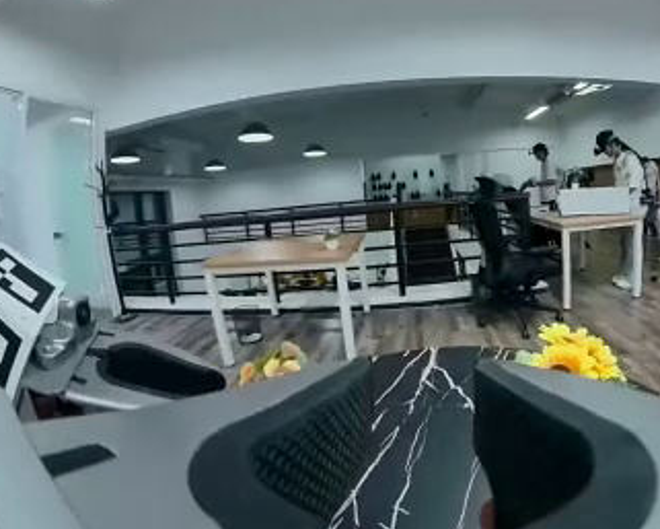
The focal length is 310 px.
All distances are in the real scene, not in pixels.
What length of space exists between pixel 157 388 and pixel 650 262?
4575 millimetres

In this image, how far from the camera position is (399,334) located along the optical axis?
2450 millimetres

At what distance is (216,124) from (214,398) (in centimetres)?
578.3

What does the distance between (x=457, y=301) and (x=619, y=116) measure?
494.4cm

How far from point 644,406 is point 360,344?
2425 mm

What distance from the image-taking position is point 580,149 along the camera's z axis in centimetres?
399.9

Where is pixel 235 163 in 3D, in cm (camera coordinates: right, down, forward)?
(-168.4, -167.2, 528.6)

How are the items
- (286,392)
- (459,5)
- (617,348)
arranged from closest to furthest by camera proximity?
1. (286,392)
2. (617,348)
3. (459,5)

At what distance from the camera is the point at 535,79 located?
7.486 ft

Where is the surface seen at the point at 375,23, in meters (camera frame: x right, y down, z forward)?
(0.309, -2.319, 2.454)

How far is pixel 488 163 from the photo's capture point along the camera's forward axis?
4.48 meters

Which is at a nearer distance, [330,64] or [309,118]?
[330,64]

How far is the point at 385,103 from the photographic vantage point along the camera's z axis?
178.40 inches

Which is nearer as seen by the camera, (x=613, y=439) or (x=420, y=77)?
(x=613, y=439)

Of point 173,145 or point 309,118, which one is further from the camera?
point 173,145

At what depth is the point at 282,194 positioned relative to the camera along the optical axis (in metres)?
5.25

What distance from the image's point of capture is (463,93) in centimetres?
421.8

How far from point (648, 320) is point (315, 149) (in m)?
4.86

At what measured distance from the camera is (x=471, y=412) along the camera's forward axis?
1.606ft

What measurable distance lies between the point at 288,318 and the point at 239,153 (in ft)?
11.02

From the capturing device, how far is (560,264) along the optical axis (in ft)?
6.59

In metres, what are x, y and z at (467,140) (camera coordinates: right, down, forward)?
(2.204, -2.021, 4.444)

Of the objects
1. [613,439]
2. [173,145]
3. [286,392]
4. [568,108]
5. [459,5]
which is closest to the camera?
[613,439]
